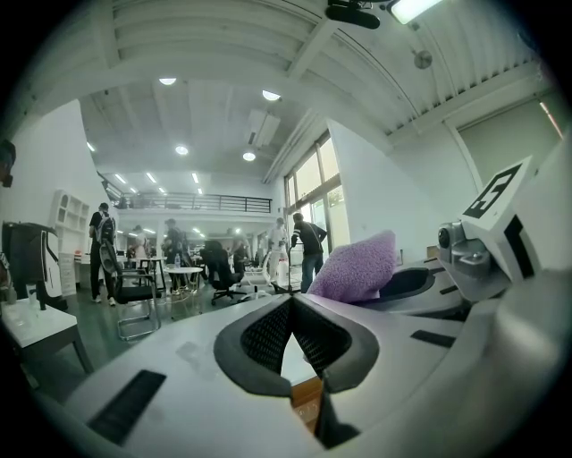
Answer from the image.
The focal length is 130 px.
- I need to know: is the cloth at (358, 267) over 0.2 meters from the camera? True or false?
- False
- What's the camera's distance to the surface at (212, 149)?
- Roughly 4.41 meters.
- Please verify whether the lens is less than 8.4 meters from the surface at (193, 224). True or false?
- True
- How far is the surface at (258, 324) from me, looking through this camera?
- About 0.07 meters from the camera.
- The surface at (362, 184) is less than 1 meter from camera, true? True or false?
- False
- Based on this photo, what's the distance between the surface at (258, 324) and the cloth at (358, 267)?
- ~0.08 meters
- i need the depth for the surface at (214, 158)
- It's 4.89 meters away.
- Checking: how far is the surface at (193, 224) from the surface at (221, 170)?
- I'd say 2.73 meters.
